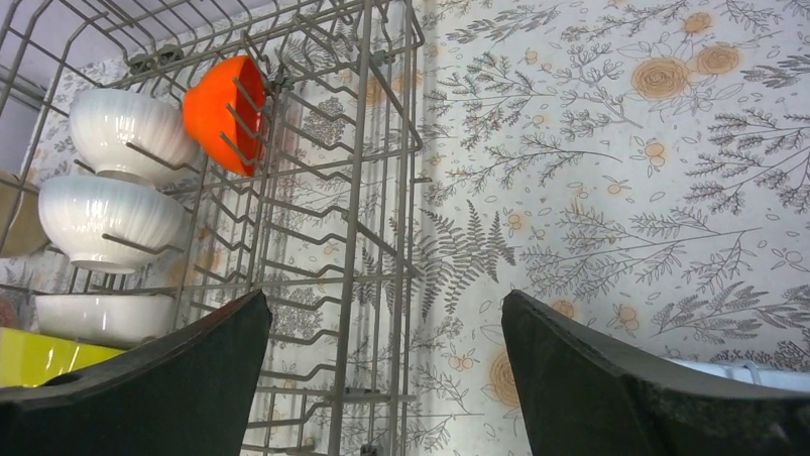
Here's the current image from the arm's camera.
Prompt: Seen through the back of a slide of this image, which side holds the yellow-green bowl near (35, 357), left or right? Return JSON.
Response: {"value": "right"}

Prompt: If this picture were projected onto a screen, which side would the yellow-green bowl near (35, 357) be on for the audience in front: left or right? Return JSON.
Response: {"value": "left"}

